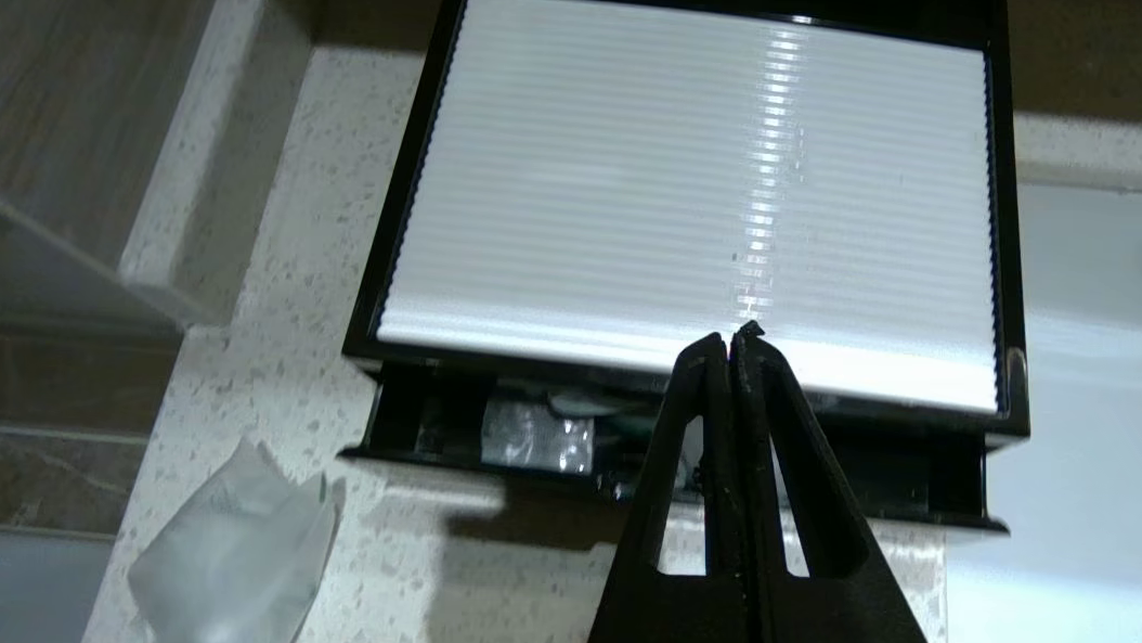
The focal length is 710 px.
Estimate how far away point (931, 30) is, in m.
0.27
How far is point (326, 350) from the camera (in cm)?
28.8
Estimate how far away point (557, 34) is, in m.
0.26
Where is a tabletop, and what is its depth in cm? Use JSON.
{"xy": [464, 601], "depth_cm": 25.9}
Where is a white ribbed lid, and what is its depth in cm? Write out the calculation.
Pixel: (691, 200)
Opposite edges: (424, 162), (989, 228)
Apparent span = sqrt((989 - 424)**2 + (228 - 162)**2) = 569 px
Actual span ~ 19.6 cm
Distance = focal length * actual span / apparent span = 710 * 19.6 / 569 = 24.5 cm
